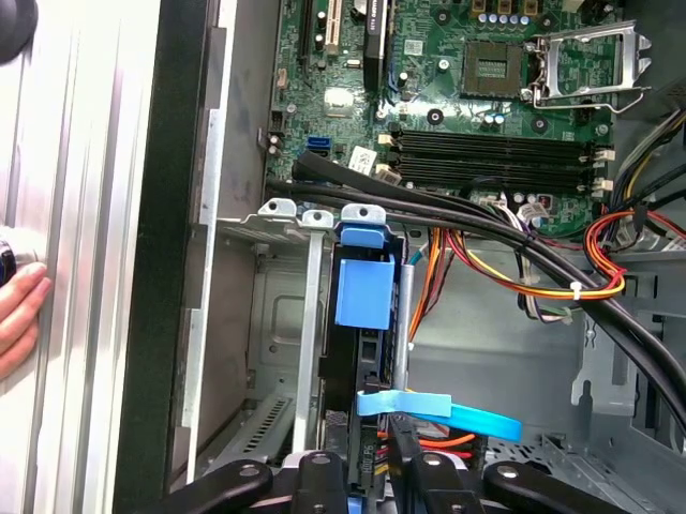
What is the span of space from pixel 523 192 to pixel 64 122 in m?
0.36

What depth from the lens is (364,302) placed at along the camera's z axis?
0.17 metres

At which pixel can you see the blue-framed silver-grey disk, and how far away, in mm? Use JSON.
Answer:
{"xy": [364, 295], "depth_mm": 166}

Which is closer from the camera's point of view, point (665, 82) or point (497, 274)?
point (497, 274)

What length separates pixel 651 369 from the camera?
197 millimetres

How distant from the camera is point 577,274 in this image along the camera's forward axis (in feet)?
0.73

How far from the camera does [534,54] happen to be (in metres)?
0.30

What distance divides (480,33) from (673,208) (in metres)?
0.19

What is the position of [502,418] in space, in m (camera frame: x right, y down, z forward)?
(0.060, 0.059, 0.158)

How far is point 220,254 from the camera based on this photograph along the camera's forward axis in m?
0.24

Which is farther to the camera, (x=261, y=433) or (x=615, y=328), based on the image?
(x=261, y=433)

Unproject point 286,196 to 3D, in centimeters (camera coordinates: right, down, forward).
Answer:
(-3.8, -4.4, 28.5)

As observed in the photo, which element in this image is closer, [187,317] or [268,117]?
[187,317]

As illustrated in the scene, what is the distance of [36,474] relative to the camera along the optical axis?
1.086 ft

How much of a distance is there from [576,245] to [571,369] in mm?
93

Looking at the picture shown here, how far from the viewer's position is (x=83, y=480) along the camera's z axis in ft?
1.08

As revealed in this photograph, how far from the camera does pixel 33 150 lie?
1.110ft

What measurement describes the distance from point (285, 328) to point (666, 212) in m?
0.29
